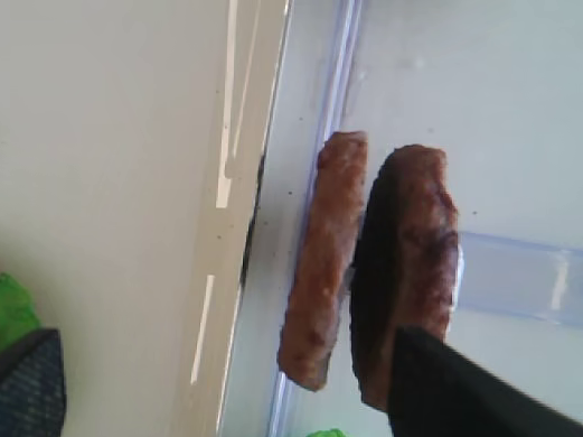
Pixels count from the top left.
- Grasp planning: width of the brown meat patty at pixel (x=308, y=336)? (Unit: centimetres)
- Around 1.4cm.
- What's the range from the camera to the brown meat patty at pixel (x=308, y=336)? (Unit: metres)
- Around 0.158m.
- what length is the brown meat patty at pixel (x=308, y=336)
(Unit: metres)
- Around 0.079m.
